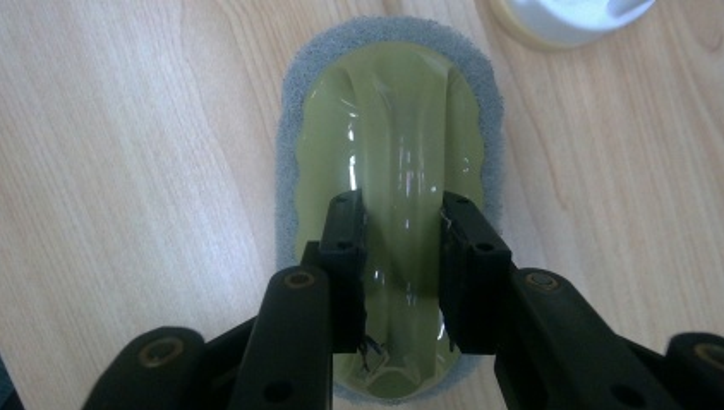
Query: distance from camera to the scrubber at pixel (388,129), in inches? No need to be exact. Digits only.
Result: 4
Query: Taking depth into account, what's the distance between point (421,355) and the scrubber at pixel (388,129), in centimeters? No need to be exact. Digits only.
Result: 6
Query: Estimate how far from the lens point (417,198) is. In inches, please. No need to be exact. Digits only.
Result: 4
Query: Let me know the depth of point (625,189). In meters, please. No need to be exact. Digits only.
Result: 0.18
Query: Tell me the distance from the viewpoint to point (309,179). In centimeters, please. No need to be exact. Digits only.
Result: 11
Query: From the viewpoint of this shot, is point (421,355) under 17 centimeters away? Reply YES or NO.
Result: YES.
